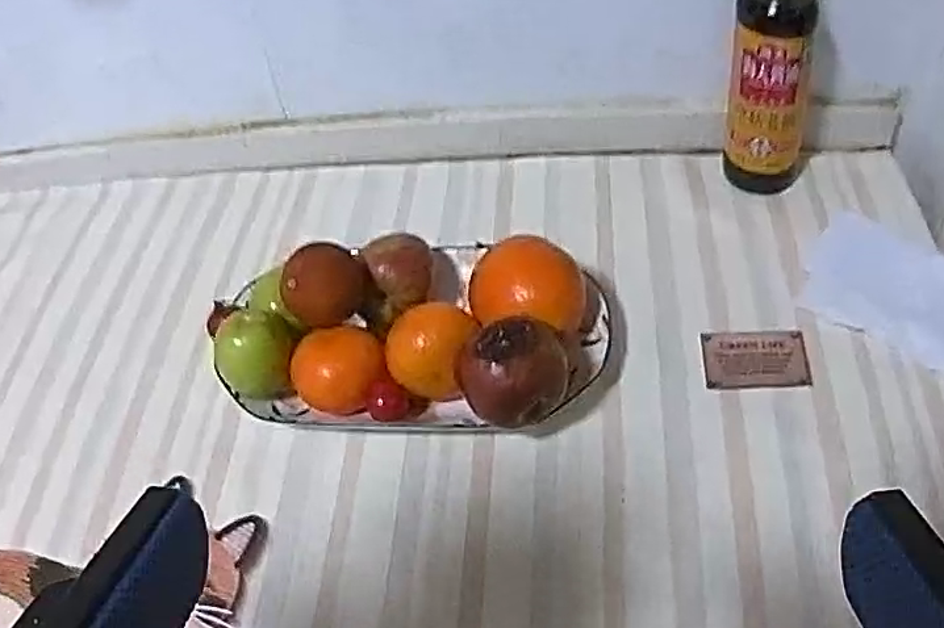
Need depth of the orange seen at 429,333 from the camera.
49.9 cm.
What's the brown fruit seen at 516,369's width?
6.4 cm.
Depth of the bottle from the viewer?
55.0 cm.
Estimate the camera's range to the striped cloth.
45.0 cm.
